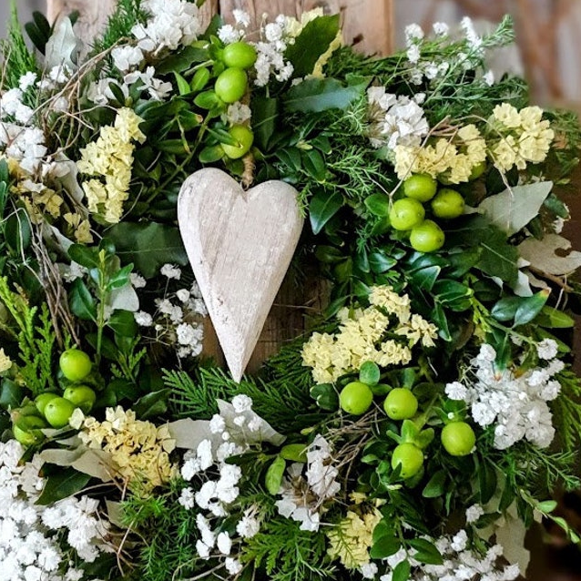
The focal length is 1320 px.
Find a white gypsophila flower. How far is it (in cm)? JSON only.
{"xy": [453, 572], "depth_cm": 66.1}
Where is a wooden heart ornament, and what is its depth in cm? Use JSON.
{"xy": [238, 252], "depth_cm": 64.9}
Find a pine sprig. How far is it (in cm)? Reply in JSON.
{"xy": [125, 14], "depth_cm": 68.2}
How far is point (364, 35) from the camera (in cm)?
74.9
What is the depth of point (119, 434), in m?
0.643
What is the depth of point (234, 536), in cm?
64.3
